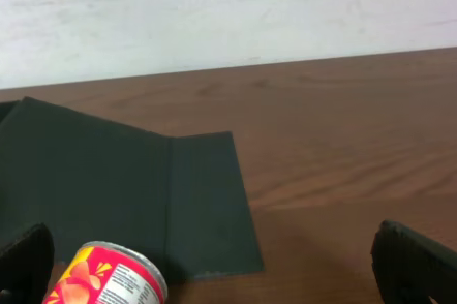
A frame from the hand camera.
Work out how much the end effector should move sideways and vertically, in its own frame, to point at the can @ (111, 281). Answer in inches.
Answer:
2.2 in to the left, 3.6 in down
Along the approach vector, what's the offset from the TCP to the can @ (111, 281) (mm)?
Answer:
about 65 mm
